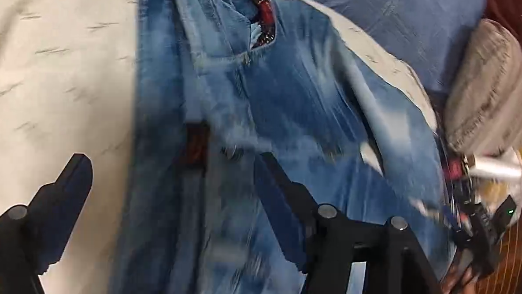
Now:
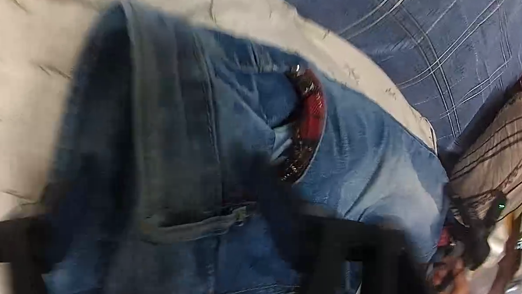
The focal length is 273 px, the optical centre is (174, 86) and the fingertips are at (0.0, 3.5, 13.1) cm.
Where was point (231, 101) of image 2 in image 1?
[222, 5]
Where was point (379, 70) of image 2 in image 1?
[341, 16]
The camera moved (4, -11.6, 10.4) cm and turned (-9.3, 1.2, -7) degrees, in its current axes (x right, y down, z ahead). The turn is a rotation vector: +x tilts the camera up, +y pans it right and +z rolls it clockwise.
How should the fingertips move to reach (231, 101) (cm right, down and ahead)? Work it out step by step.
Match in image 1: (222, 5)
Lens distortion: too large to triangulate
Depth ≈ 11.5 cm
Right of the camera = (x - centre x) × depth / focal length = (231 - 174) × 11.5 / 273 = 2.4 cm
Down from the camera = (y - centre y) × depth / focal length = (101 - 86) × 11.5 / 273 = 0.6 cm
From the fingertips = (right, down, depth) - fingertips = (2.4, 0.6, 11.5) - (0.0, 3.5, 13.1) = (2.4, -2.9, -1.6) cm
Between the fingers? no
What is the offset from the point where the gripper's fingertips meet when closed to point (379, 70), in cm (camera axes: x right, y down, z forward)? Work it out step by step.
Match in image 1: (341, 16)
Lens distortion: too large to triangulate
Depth ≈ 24.2 cm
Right of the camera ≈ 22.9 cm
Down from the camera ≈ -1.8 cm
From the fingertips = (right, down, depth) - fingertips = (22.9, -1.8, 24.2) - (0.0, 3.5, 13.1) = (22.9, -5.3, 11.1) cm
Between the fingers? no
